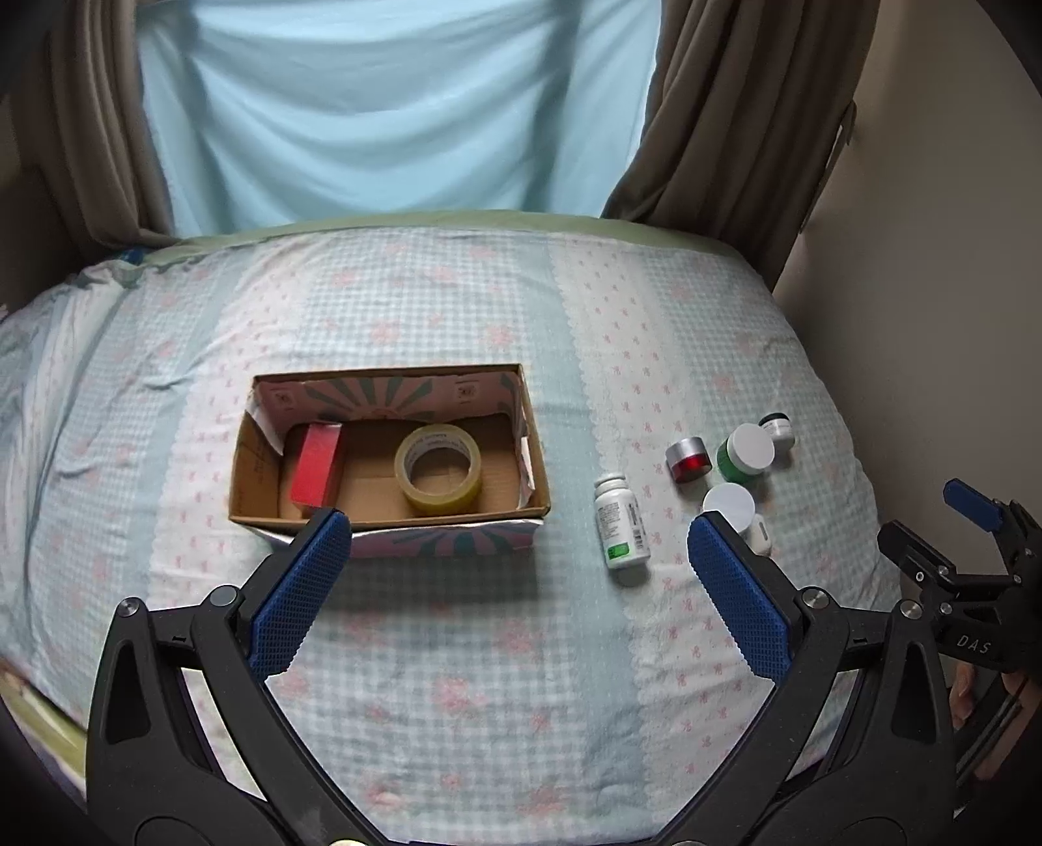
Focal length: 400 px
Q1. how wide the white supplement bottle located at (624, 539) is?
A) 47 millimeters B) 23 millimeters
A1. A

